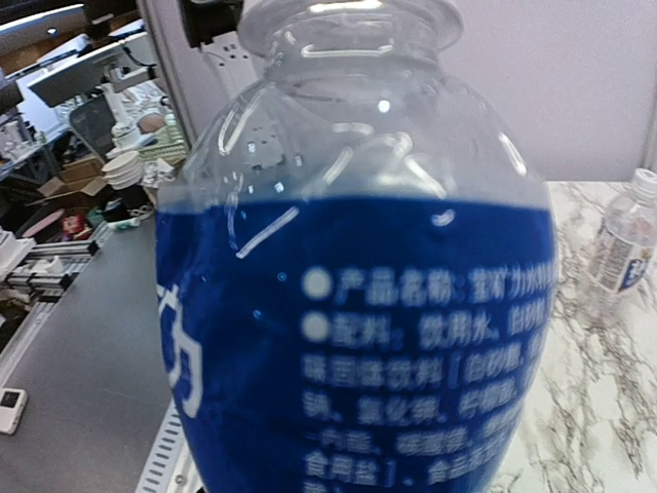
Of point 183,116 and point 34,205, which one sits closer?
point 183,116

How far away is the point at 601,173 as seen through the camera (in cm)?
60.8

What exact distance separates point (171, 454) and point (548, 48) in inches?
33.18

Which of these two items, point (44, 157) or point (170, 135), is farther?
point (44, 157)

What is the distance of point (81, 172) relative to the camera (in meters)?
2.276

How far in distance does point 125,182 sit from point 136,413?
0.499 metres

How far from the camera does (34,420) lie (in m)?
0.355

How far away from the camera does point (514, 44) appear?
1.639ft

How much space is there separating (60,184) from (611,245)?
3.250m

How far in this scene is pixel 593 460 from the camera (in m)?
0.224

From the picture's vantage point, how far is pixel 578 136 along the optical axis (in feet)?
1.883

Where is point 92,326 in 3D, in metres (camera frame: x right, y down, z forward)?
(-0.378, 0.137, 0.498)

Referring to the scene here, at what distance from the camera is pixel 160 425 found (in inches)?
13.66

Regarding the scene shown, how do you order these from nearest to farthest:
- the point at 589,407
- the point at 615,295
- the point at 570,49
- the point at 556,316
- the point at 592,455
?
the point at 592,455 < the point at 589,407 < the point at 615,295 < the point at 556,316 < the point at 570,49

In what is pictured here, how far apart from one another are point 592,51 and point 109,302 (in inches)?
39.43

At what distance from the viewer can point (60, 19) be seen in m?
3.540

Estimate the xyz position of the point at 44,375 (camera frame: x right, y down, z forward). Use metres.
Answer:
(-0.441, 0.211, 0.422)

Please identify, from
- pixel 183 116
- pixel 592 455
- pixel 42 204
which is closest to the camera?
pixel 592 455

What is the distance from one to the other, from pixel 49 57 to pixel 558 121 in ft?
14.137

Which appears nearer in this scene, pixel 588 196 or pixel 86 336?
pixel 86 336

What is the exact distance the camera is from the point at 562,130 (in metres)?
0.577

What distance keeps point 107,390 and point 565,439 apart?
21.47 inches

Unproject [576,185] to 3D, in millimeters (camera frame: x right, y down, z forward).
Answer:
(506, -115, 566)
